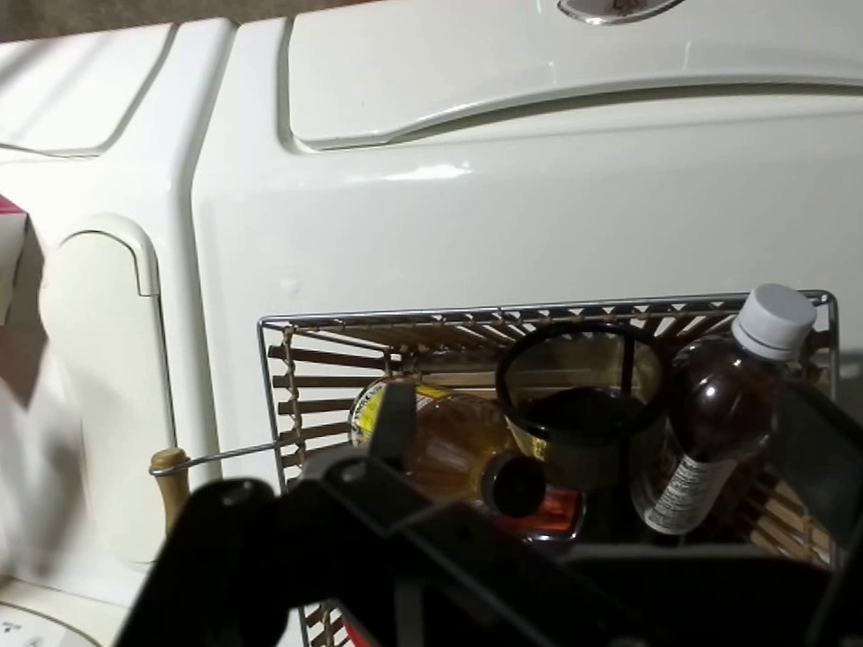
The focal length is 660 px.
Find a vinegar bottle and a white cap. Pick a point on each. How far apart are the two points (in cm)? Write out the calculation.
Vinegar bottle: pixel (726, 373), depth ≈ 31.8 cm
White cap: pixel (778, 312), depth ≈ 29.3 cm
Gap across the image ≈ 3.1 cm
Depth gap = 31.8 - 29.3 = 2.5 cm
Distance = sqrt(gap across the image^2 + depth gap^2) = sqrt(3.1^2 + 2.5^2) = 4.0 cm
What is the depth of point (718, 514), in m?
0.39
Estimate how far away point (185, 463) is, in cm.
41.5
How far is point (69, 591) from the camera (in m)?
0.68
